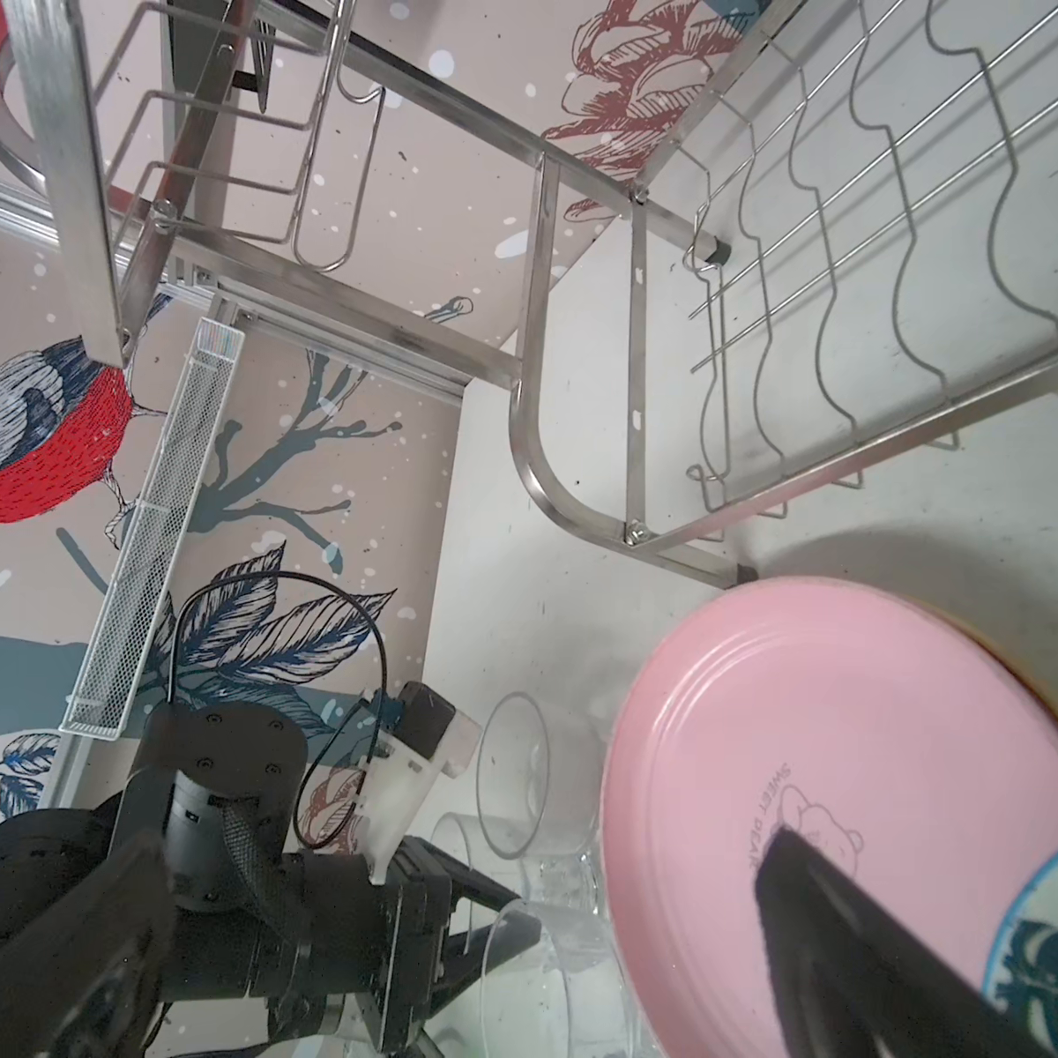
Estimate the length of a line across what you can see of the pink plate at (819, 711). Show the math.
True span ≈ 19.9 cm
Edges: (605, 879), (1046, 713)
Span in pixels = √((1046 − 605)² + (879 − 713)²) = 471 px
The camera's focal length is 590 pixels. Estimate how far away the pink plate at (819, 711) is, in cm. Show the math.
Depth = focal length × true span ÷ span in pixels = 590 × 19.9 ÷ 471 = 24.9 cm
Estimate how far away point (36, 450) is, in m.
0.70
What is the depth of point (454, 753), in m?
0.33
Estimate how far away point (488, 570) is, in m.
0.66
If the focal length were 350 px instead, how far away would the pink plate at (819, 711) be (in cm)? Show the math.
Depth = focal length × true span ÷ span in pixels = 350 × 19.9 ÷ 471 = 14.8 cm
